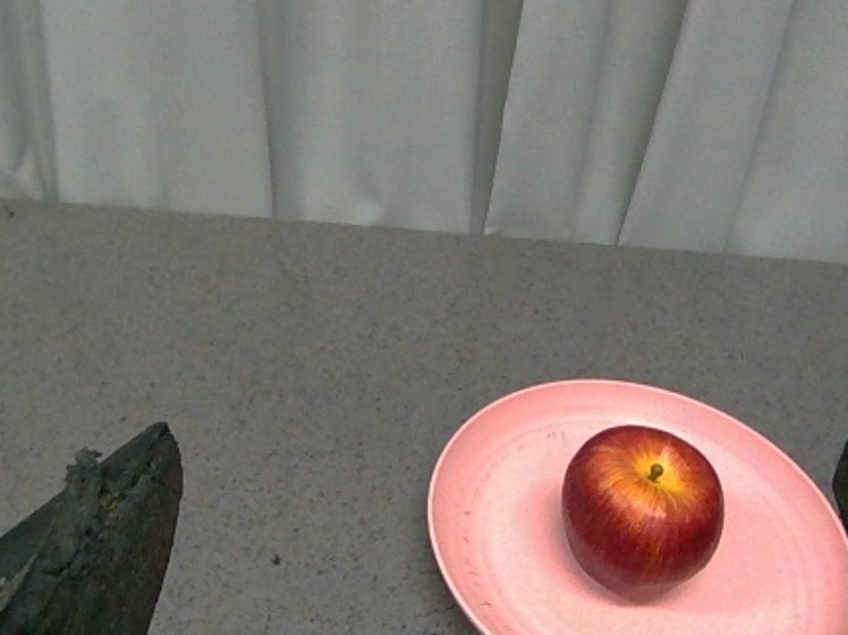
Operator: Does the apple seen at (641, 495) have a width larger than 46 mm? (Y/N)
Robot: Y.
